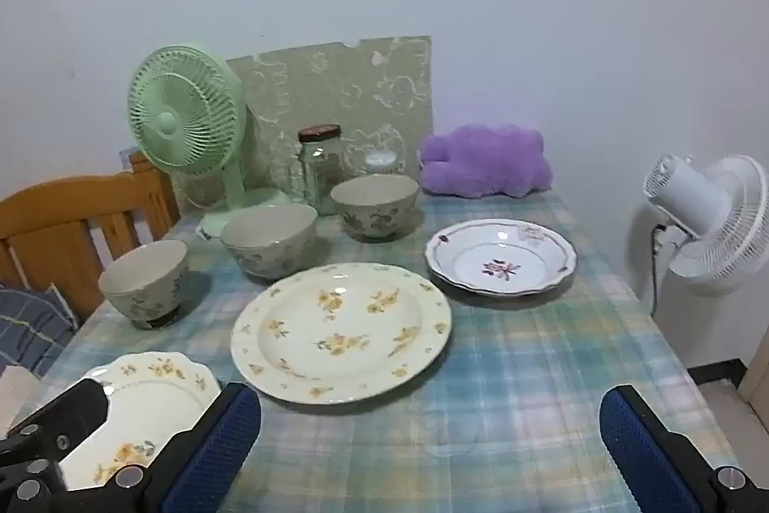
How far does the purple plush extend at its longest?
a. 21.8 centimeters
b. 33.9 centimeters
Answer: a
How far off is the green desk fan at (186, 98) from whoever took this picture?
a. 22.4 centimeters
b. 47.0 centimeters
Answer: b
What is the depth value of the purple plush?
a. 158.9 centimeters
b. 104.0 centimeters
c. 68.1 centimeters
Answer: c
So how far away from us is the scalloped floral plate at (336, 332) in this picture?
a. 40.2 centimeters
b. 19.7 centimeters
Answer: a
